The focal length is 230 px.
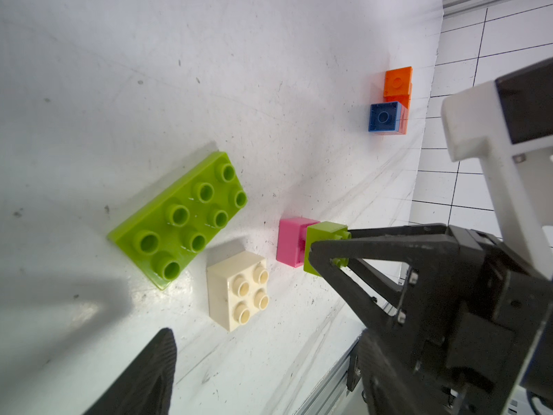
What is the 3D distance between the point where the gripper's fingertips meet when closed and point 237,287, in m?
0.037

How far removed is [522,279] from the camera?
90 mm

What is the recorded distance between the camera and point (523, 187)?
10.6 cm

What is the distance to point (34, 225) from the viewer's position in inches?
2.92

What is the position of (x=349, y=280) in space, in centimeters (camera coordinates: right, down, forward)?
(4.7, 4.4, 15.2)

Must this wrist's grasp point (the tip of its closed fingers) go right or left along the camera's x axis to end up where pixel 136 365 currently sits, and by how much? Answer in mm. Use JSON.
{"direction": "left", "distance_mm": 42}

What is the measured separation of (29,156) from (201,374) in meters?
0.136

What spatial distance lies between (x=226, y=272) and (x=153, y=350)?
0.054m

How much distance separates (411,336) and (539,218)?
0.253 feet

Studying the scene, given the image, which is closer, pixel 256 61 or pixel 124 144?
pixel 124 144

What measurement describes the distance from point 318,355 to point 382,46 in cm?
37.6

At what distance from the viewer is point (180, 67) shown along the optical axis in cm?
10.4

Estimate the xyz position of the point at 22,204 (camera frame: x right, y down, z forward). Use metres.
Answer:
(-0.081, -0.001, 0.071)

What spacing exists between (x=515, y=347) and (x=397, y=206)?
48.0 cm

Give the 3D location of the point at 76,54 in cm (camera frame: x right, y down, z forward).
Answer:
(-6.7, -4.8, 7.6)

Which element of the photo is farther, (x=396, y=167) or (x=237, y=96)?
(x=396, y=167)

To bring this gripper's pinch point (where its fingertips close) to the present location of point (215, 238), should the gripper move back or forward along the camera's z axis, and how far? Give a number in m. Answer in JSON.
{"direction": "forward", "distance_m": 0.041}

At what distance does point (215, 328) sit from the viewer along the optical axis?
147 millimetres

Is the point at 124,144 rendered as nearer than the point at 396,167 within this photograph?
Yes

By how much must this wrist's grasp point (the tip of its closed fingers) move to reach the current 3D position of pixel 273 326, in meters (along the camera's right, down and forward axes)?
(0.000, 0.046, 0.106)

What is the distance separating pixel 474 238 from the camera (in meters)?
0.129

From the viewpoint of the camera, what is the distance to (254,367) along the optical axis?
18.6 cm

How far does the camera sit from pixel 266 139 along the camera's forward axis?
0.156m

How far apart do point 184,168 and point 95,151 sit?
36mm

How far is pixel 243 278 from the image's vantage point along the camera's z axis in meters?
0.129

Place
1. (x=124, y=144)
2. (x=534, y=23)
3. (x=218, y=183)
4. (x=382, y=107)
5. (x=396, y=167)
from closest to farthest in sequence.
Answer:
(x=124, y=144), (x=218, y=183), (x=382, y=107), (x=396, y=167), (x=534, y=23)

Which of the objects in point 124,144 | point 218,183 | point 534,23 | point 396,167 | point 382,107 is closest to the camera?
point 124,144
